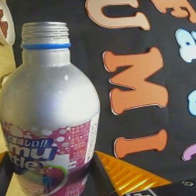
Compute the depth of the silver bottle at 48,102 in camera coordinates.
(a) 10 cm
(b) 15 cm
a
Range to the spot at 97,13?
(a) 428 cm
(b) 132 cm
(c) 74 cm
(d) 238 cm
c
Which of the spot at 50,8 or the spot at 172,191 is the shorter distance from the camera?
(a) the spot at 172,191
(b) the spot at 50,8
a
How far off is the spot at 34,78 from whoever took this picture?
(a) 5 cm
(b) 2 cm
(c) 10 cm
c
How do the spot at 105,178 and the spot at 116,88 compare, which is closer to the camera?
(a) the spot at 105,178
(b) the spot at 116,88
a
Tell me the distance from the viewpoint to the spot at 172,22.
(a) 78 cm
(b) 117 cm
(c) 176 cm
a
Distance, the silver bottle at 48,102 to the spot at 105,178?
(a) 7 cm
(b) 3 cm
a
